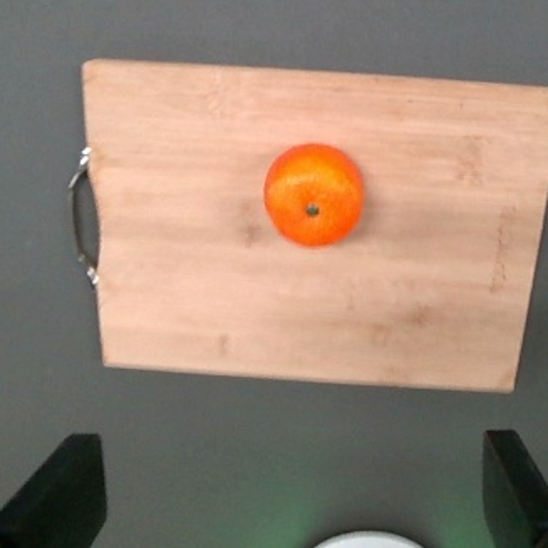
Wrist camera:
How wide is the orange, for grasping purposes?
Something like 6.4 centimeters.
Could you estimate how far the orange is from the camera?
41.4 centimeters, roughly.
